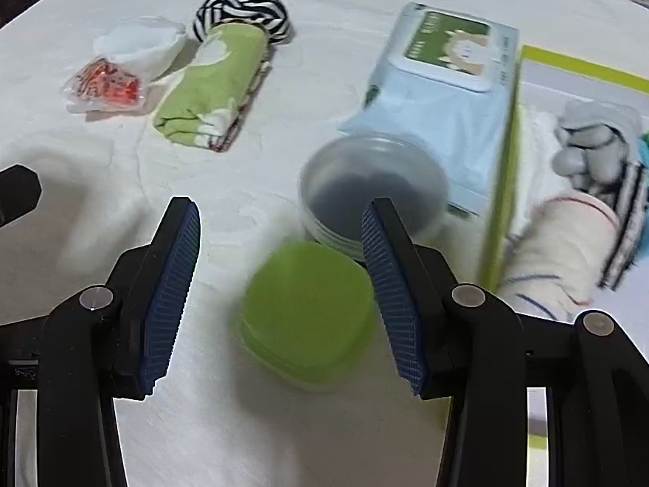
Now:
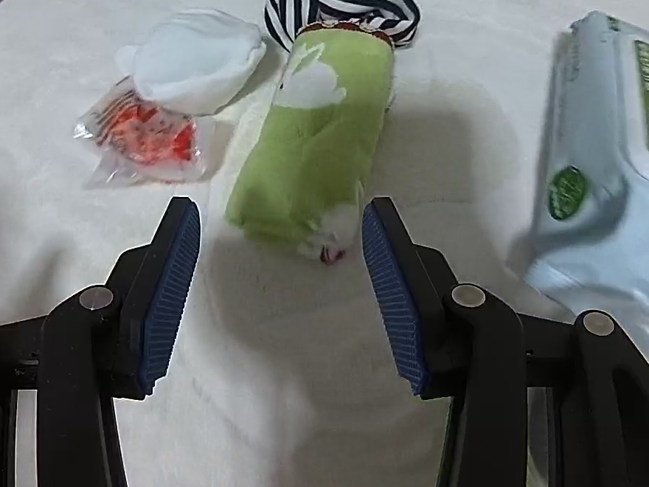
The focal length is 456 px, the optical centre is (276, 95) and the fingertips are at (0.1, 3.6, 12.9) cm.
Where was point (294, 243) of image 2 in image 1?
[192, 135]
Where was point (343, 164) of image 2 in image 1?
[222, 89]
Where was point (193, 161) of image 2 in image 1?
[137, 100]
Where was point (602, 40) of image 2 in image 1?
[406, 15]
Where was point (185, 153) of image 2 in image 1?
[132, 94]
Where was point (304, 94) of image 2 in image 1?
[205, 57]
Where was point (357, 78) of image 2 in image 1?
[238, 47]
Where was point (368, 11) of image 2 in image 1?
[254, 14]
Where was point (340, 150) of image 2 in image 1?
[221, 83]
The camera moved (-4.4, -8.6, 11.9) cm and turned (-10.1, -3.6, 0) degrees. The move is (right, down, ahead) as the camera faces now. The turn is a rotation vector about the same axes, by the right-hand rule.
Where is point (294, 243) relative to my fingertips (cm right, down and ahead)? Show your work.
Match in image 1: (192, 135)
Lens distortion: small
With the camera's turn undone = (192, 135) rotated by (10.1, 3.6, 0) degrees = (221, 54)
Disparity in y = 54 - 243 = -189 px
Pixels from centre = 54 - 95 = -41 px
Depth = (focal length × move down - pixels from centre × move ahead) / disparity = (456 × (-8.6) - (-41) × 11.9) / (-189) = (-3921.6 - (-487.9)) / (-189) = -3433.7 / (-189) = 18.2 cm
Right of the camera ≈ 0.7 cm
Down from the camera ≈ 6.1 cm
From the fingertips = (right, down, depth) - fingertips = (0.7, 6.1, 18.2) - (0.1, 3.6, 12.9) = (0.6, 2.5, 5.3) cm
Between the fingers? no
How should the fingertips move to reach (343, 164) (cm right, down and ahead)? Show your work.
Match in image 1: (222, 89)
Lens distortion: small
With the camera's turn undone = (222, 89) rotated by (10.1, 3.6, 0) degrees = (250, 8)
Disparity in y = 8 - 164 = -156 px
Pixels from centre = 8 - 95 = -87 px
Depth = (focal length × move down - pixels from centre × move ahead) / disparity = (456 × (-8.6) - (-87) × 11.9) / (-156) = (-3921.6 - (-1035.3)) / (-156) = -2886.3 / (-156) = 18.5 cm
Right of the camera = (x - centre x) × depth / focal length = (343 - 276) × 18.5 / 456 = 2.7 cm
Down from the camera = (y - centre y) × depth / focal length = (164 - 95) × 18.5 / 456 = 2.8 cm
From the fingertips = (right, down, depth) - fingertips = (2.7, 2.8, 18.5) - (0.1, 3.6, 12.9) = (2.6, -0.8, 5.6) cm
Between the fingers? no
